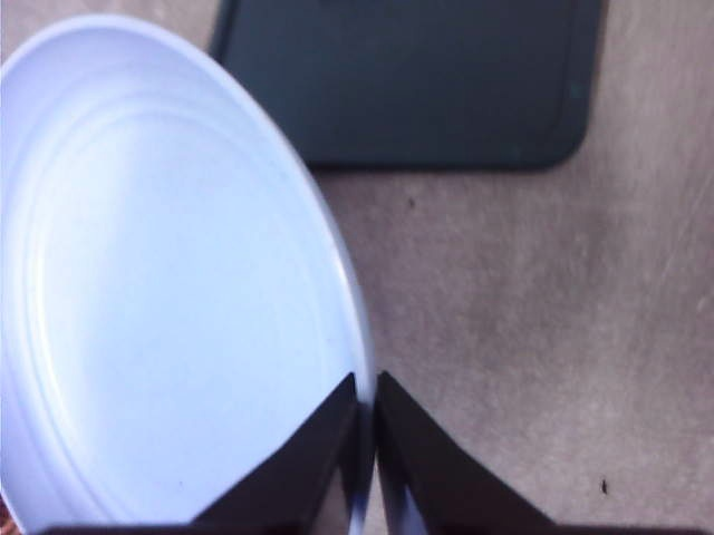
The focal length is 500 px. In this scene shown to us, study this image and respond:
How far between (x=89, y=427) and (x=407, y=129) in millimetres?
217

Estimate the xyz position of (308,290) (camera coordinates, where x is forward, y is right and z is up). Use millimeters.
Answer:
(140, -16, -7)

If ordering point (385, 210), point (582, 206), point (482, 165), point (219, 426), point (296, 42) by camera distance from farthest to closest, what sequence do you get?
point (296, 42) → point (385, 210) → point (482, 165) → point (582, 206) → point (219, 426)

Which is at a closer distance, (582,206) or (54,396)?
(54,396)

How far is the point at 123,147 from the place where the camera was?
0.553 feet

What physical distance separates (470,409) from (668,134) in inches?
6.35

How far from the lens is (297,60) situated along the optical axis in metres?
0.34

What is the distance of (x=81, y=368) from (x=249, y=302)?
0.10 meters

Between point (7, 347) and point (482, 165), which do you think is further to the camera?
point (482, 165)

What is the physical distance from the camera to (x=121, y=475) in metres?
0.19

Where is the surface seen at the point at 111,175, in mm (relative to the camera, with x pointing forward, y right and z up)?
(175, -88, 31)

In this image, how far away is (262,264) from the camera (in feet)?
0.48

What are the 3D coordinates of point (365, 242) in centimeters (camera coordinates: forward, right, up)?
(29.4, -0.1, 1.4)

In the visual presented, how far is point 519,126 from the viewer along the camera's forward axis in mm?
266

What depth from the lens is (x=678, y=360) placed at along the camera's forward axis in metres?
0.22

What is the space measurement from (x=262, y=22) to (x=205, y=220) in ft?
0.87

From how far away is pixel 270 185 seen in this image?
0.454ft

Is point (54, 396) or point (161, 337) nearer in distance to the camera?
point (161, 337)

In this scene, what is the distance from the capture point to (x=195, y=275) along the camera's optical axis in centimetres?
16.4

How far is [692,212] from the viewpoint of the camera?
227 mm

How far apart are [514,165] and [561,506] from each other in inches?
6.36

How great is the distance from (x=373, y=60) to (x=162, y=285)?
0.686ft

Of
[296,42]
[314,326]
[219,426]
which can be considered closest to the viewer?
[314,326]
